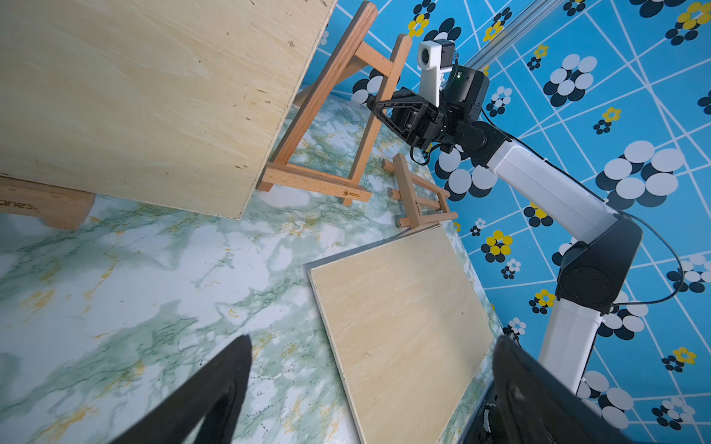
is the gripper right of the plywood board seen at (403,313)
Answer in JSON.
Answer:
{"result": false}
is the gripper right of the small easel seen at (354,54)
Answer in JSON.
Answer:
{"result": true}
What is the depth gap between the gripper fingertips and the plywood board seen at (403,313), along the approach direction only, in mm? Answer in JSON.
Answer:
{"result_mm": 281}
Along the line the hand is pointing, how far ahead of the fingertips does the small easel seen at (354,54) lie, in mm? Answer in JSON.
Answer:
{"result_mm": 303}
